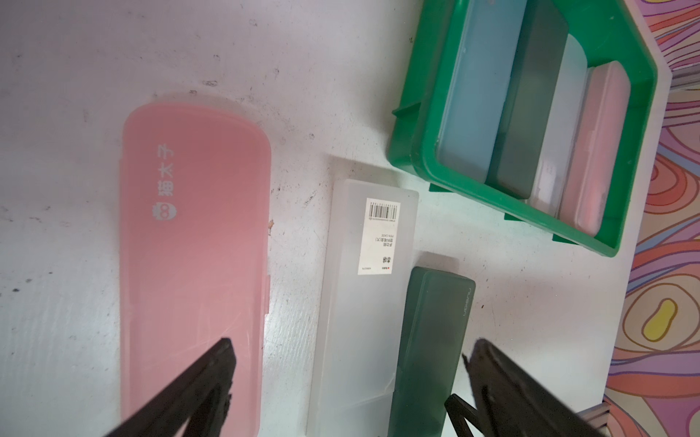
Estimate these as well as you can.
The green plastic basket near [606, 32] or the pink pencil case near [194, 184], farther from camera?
the green plastic basket
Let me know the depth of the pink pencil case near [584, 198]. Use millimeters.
310 mm
